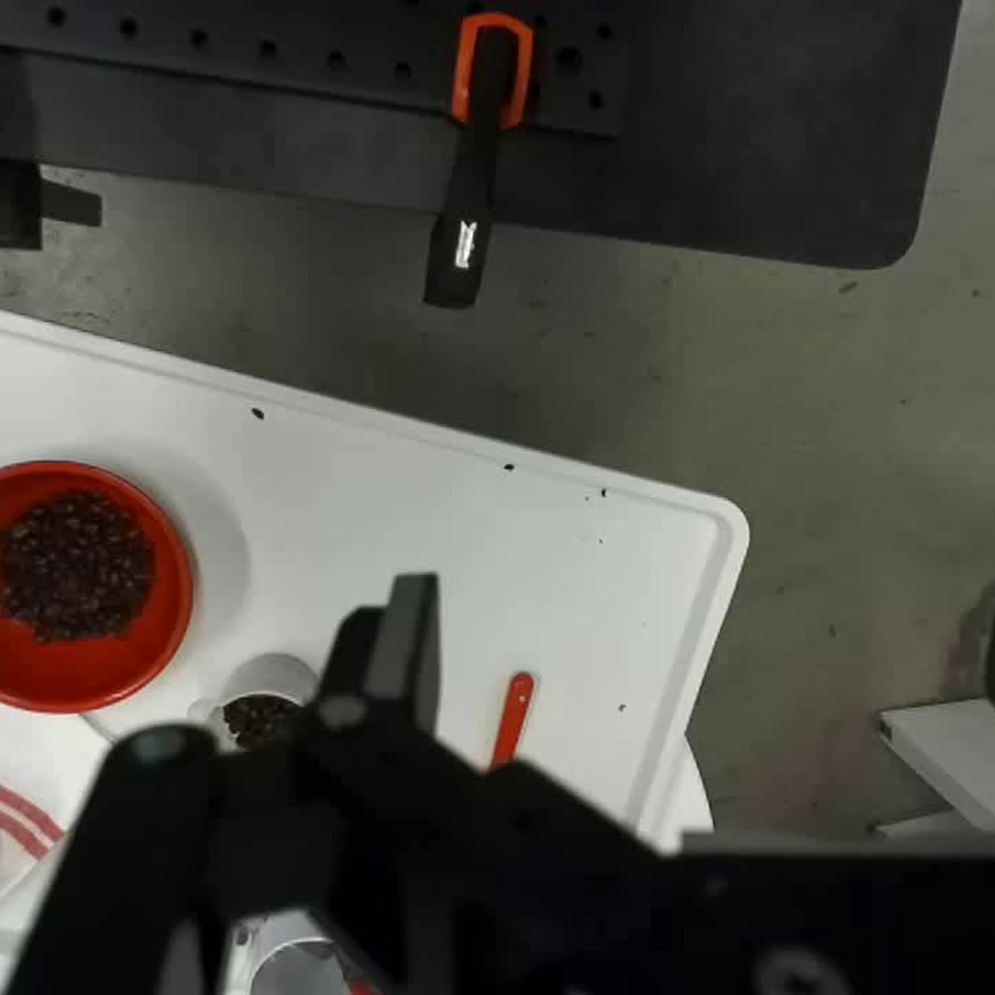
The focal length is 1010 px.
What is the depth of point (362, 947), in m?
0.111
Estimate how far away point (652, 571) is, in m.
0.735
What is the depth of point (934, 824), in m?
1.713
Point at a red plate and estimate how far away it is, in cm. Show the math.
Pixel: (79, 675)
Opposite edges: (53, 462), (53, 711)
Size in pixels = 711 − 462 = 249 px
Actual size ≈ 16.4 cm
Distance = focal length × actual size ÷ size in pixels = 1010 × 16.4 ÷ 249 = 66.5 cm
